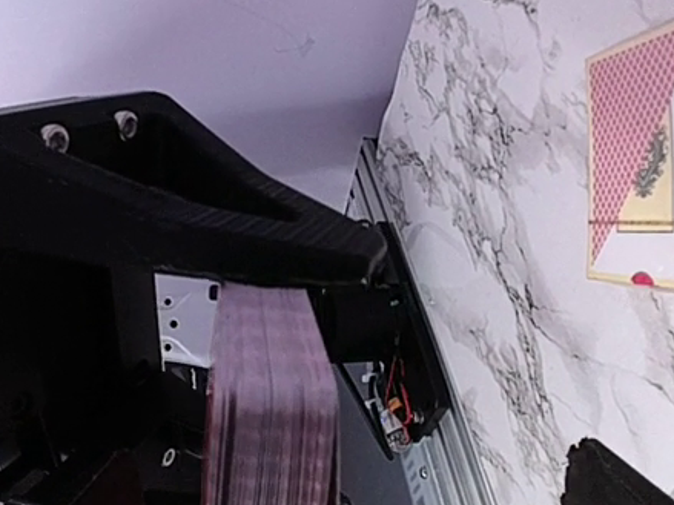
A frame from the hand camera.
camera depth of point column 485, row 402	31 centimetres
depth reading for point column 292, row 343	7 centimetres
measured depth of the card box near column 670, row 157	15 centimetres
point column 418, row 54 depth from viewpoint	42 centimetres
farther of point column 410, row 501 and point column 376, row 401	Point column 376, row 401
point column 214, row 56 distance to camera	48 centimetres
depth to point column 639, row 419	18 centimetres
